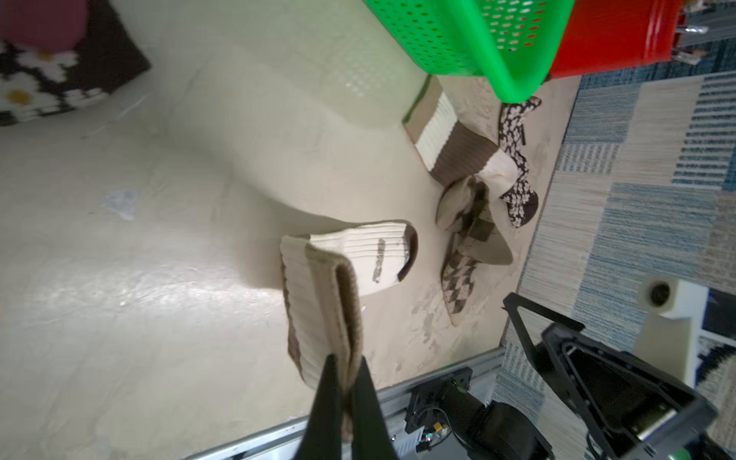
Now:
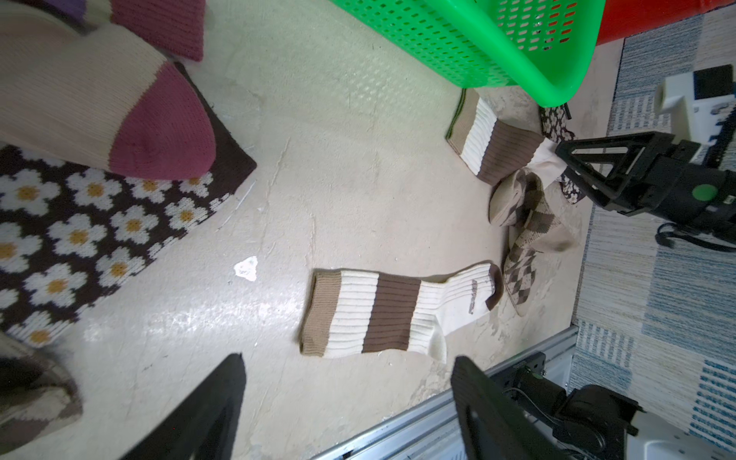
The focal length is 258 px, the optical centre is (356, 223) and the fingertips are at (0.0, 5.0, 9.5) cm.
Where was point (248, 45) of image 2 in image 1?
out of view
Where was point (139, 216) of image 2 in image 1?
out of view
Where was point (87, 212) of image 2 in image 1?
out of view
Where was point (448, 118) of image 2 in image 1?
[408, 102]
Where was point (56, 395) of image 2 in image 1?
out of view
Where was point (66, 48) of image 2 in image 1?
out of view
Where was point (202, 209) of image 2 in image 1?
[51, 97]
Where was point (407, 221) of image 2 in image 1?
[347, 199]
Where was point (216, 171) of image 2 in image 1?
[85, 53]
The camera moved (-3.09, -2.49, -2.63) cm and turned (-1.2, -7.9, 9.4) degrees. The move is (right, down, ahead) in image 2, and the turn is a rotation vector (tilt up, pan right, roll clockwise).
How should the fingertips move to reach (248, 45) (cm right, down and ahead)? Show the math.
In image 1: out of view, so can't triangulate
Estimated depth ≈ 16.6 cm
Right of the camera ≈ -6.9 cm
Down from the camera ≈ -10.8 cm
Offset = (right, down, depth) - fingertips = (-6.9, -10.8, 16.6) - (0.0, 5.0, 9.5) = (-6.9, -15.8, 7.1) cm
Between the fingers? no
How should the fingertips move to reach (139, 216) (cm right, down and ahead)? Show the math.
In image 1: out of view, so can't triangulate
Estimated depth ≈ 14.0 cm
Right of the camera = (x - centre x) * depth / focal length = (139 - 356) * 14.0 / 258 = -11.8 cm
Down from the camera = (y - centre y) * depth / focal length = (216 - 223) * 14.0 / 258 = -0.4 cm
Offset = (right, down, depth) - fingertips = (-11.8, -0.4, 14.0) - (0.0, 5.0, 9.5) = (-11.8, -5.4, 4.5) cm
Between the fingers? no
